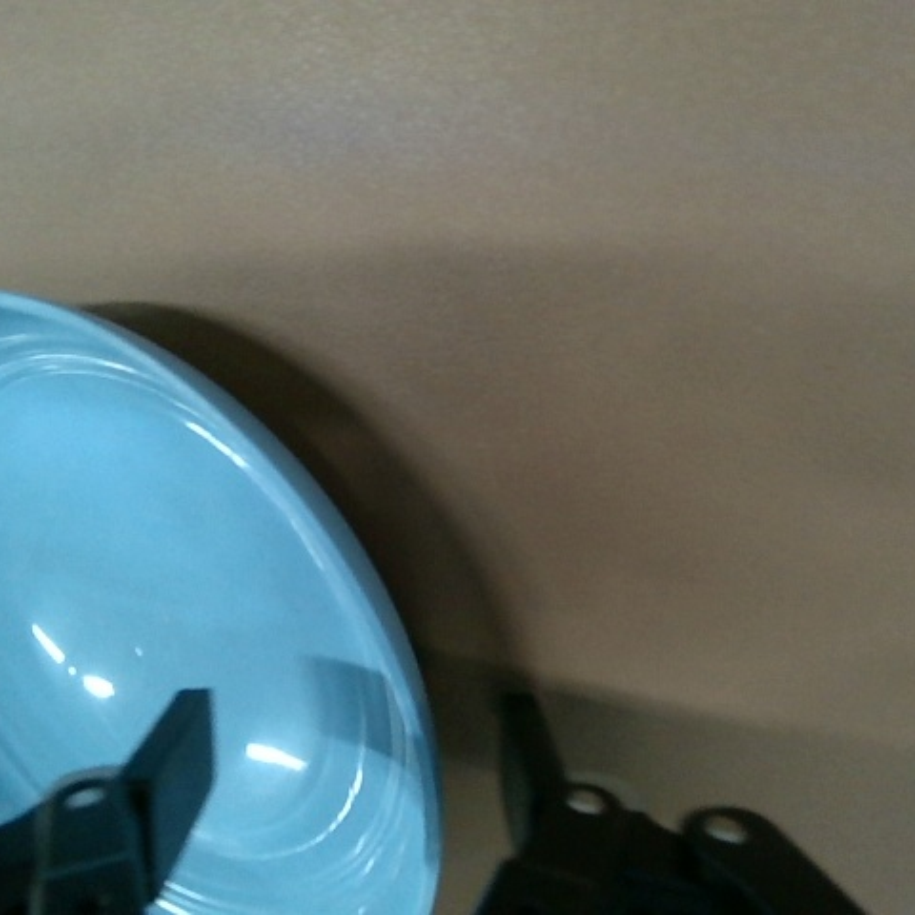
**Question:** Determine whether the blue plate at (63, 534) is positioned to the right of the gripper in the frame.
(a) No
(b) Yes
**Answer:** a

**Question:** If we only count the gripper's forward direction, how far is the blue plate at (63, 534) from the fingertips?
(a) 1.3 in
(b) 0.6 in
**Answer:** a

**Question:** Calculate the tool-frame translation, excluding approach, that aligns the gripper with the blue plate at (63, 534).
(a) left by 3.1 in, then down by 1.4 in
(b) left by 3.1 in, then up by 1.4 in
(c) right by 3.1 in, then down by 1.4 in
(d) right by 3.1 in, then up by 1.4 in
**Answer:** b

